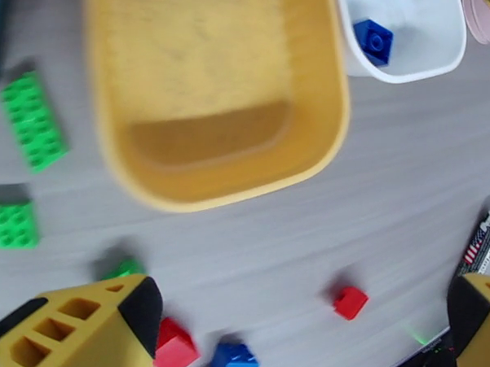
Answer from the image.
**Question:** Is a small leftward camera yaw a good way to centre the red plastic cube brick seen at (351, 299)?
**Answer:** No.

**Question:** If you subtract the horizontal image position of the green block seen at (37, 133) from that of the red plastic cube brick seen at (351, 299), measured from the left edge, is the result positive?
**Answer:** Yes.

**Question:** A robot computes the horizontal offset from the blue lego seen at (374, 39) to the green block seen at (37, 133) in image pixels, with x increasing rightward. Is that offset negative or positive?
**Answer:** Negative.

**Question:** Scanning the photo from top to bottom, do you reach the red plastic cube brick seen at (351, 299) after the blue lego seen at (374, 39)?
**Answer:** Yes.

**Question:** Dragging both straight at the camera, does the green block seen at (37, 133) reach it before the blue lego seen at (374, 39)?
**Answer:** Yes.

